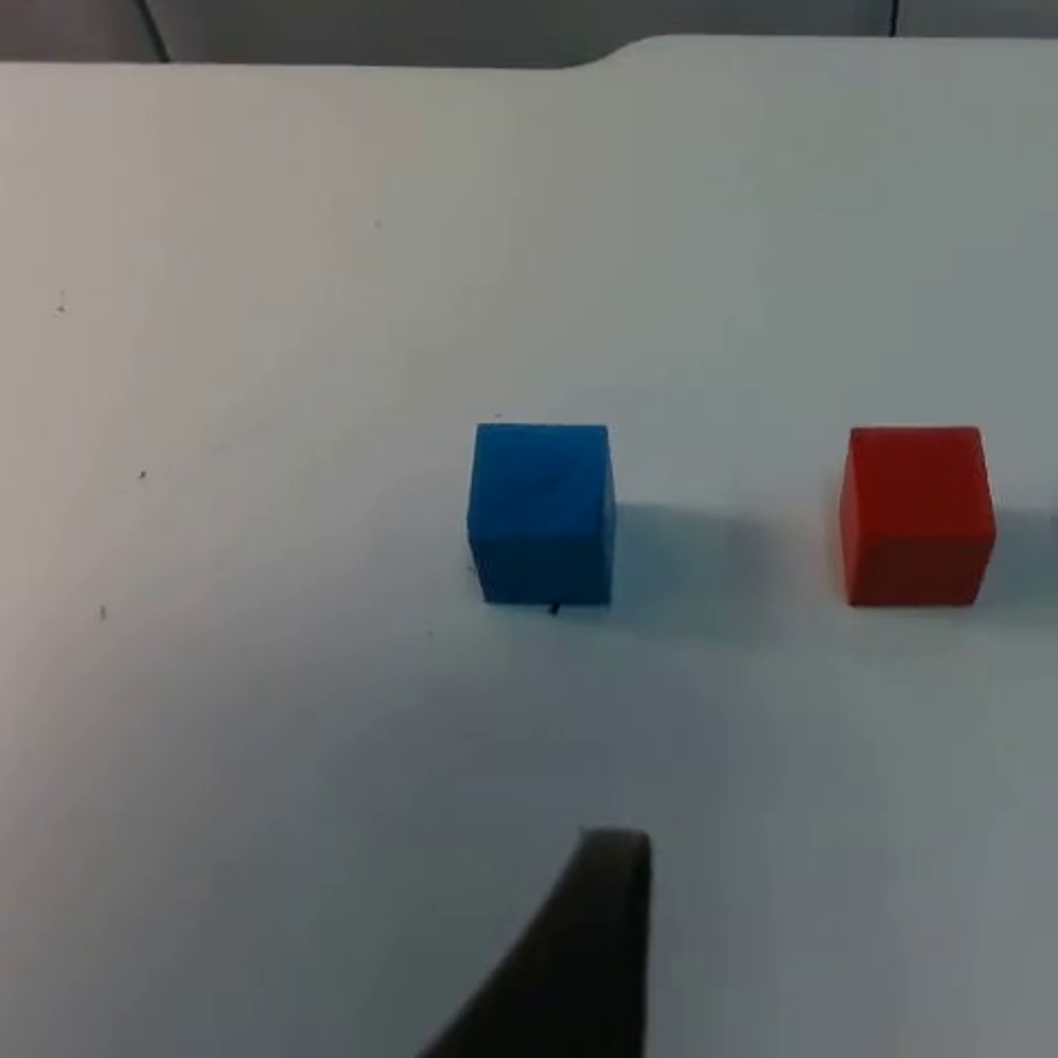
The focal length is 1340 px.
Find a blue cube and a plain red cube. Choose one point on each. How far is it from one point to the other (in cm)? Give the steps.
Blue cube: pixel (541, 519), depth: about 48.3 cm
Plain red cube: pixel (918, 508), depth: about 48.9 cm
Difference across the image: about 13.7 cm
Depth difference = 48.9 - 48.3 = 0.6 cm
Total distance = sqrt(difference across the image^2 + depth difference^2) = sqrt(13.7^2 + 0.6^2) = 13.7 cm
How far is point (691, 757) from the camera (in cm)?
48.9
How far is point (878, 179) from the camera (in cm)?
64.8
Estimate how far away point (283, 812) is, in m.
0.479
